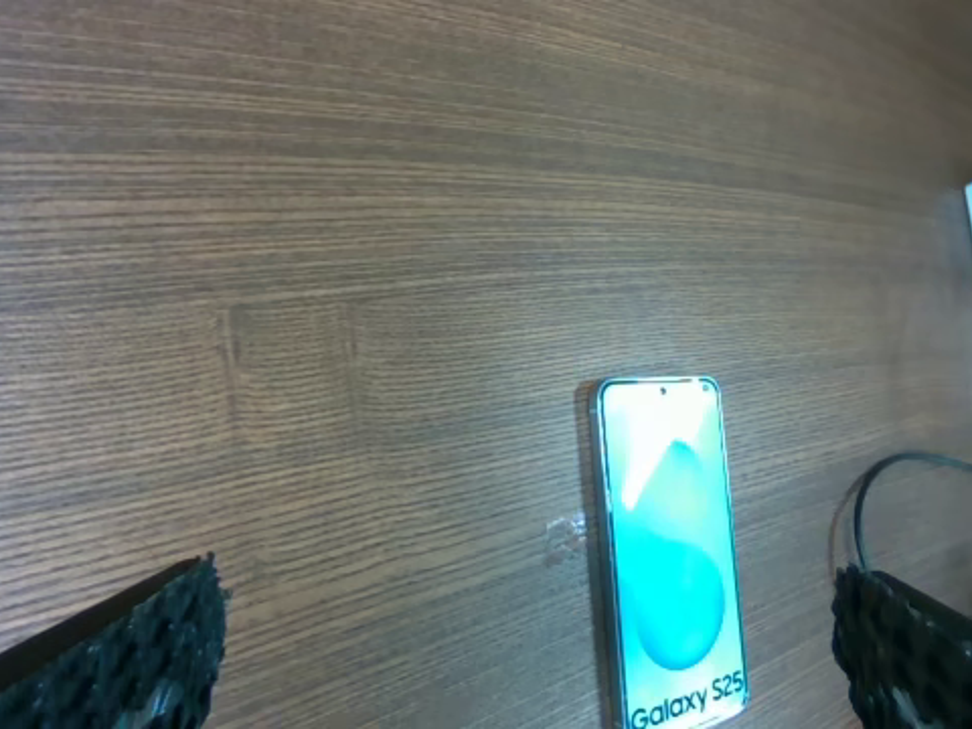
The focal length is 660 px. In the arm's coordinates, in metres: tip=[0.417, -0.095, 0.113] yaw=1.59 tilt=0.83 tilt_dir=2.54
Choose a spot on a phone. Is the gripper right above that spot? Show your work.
Phone: at (677, 667)
Spot straight below the gripper: (312, 538)
Error right in the picture ~ 0.146 m
Error up in the picture ~ -0.054 m
Picture right, in the arm's axes = (cos(yaw), sin(yaw)) = (cos(1.59), sin(1.59)) = (-0.019, 1.000)
Picture up, in the arm's axes = (-sin(yaw), cos(yaw)) = (-1.000, -0.019)
Move = error right * picture right + error up * picture up = 0.146 * (-0.019, 1.000) + (-0.054) * (-1.000, -0.019) = (0.051, 0.147) m
New position = tip + move = (0.417, -0.095) + (0.051, 0.147) = (0.468, 0.052) m
Distance to move = sqrt(0.051**2 + 0.147**2) = 0.156 m
Lined up (within 0.02 m)? 0.156 >= 0.02, so no
